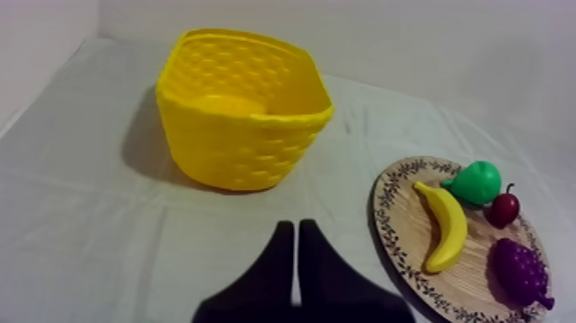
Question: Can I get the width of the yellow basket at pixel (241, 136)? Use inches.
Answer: 6.7 in.

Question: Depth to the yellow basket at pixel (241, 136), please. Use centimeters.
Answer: 31.2 cm.

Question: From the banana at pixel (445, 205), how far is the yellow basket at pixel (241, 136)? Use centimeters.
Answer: 28.4 cm.

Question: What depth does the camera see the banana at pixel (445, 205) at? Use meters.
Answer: 0.406 m.

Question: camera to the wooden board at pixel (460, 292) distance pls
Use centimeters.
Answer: 33.3 cm.

